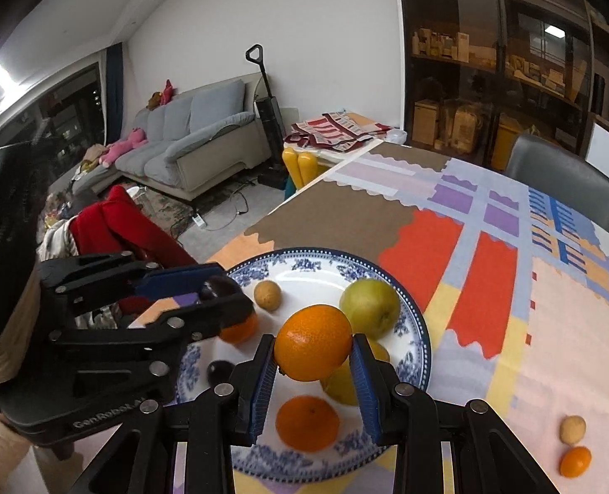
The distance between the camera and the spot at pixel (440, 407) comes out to 2.4 inches.
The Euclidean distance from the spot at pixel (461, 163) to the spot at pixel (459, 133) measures 29.9 inches.
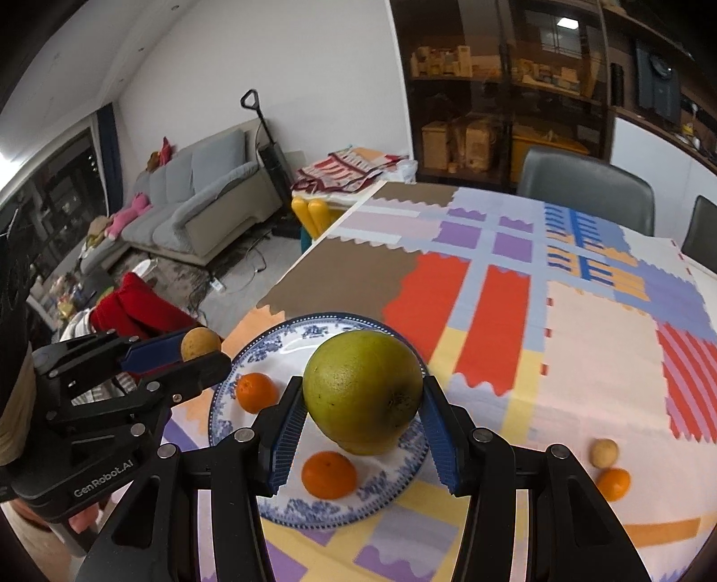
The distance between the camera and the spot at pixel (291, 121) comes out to 59.6 inches.
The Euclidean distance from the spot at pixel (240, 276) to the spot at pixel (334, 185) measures 37.0 inches.
